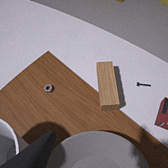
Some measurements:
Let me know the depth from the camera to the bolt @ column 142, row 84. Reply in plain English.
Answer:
Close to 26.9 cm.
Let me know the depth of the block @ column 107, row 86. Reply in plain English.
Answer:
Close to 24.7 cm.
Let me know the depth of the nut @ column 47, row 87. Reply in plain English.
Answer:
Close to 27.7 cm.
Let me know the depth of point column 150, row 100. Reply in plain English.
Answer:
Close to 25.8 cm.
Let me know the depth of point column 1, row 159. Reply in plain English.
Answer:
Close to 20.3 cm.
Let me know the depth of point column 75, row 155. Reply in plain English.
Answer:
Close to 21.2 cm.
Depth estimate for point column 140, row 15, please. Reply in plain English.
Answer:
That's 157.2 cm.
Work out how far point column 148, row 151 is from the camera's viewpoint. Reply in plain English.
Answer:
It's 21.4 cm away.
